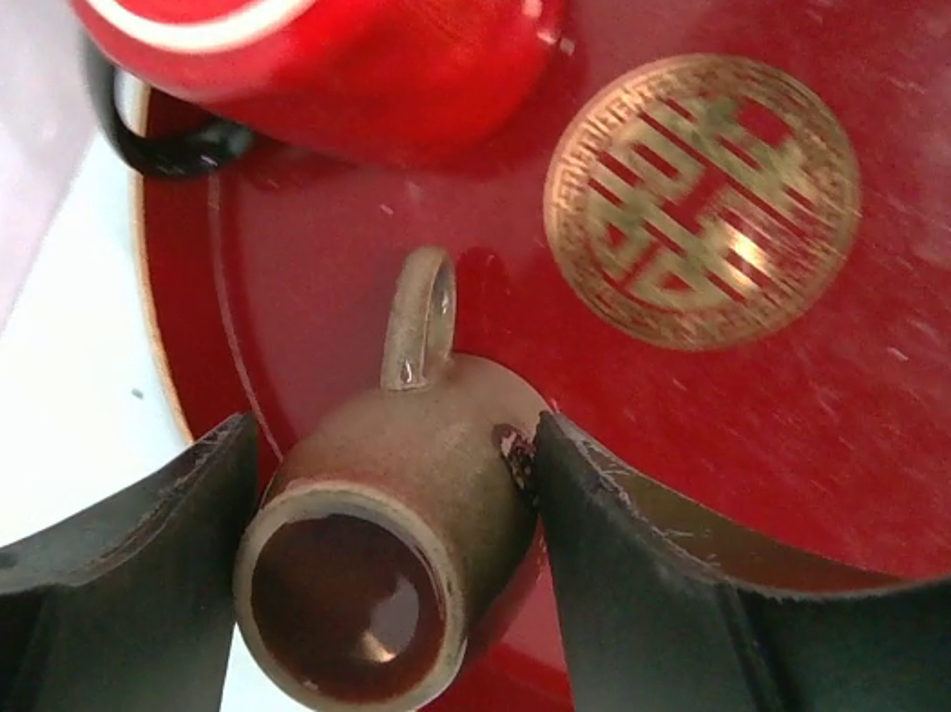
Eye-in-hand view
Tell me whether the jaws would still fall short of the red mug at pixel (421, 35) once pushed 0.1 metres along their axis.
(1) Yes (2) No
2
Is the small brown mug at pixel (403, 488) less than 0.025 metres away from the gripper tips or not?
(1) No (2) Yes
1
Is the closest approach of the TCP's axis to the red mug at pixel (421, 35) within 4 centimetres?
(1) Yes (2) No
2
